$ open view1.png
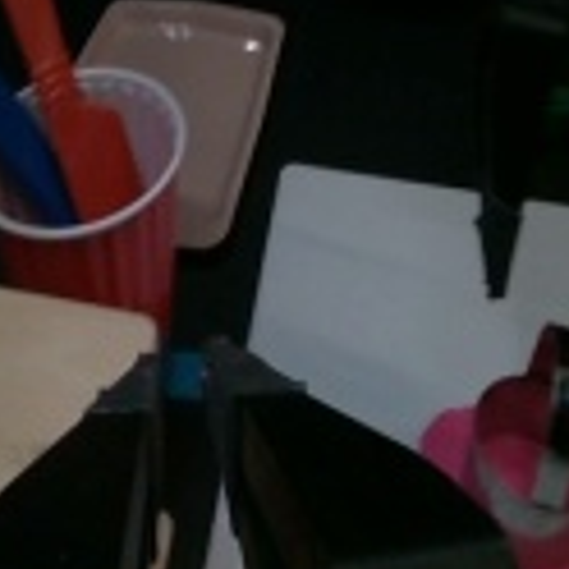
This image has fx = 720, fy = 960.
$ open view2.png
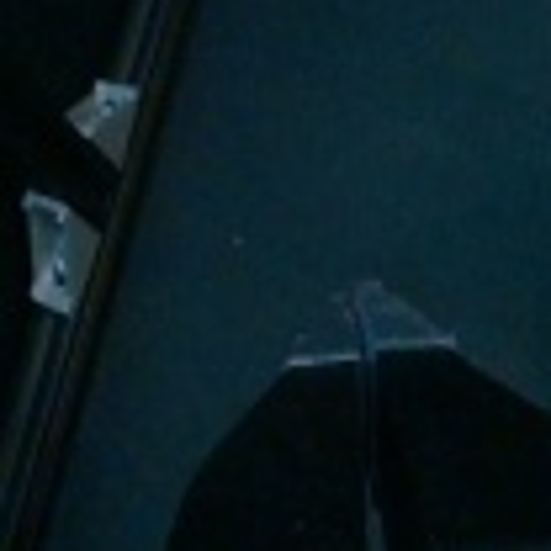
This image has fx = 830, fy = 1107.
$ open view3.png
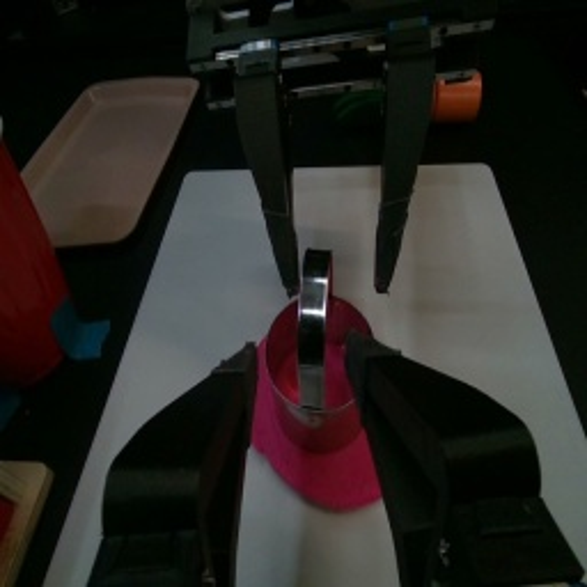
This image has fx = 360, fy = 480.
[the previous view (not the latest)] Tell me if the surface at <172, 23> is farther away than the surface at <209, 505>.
yes
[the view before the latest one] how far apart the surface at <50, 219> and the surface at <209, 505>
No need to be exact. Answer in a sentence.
I'd say 26 centimeters.
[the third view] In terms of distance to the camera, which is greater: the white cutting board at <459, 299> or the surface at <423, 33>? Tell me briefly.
The white cutting board at <459, 299>.
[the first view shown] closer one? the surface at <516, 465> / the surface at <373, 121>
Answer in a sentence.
The nearer one is the surface at <516, 465>.
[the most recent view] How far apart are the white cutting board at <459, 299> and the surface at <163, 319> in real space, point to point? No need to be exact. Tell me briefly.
roughly 20 centimeters
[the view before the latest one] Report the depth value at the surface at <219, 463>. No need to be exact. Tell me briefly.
Maybe 9 centimeters.
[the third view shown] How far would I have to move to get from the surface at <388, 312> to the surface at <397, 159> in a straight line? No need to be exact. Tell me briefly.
~9 centimeters
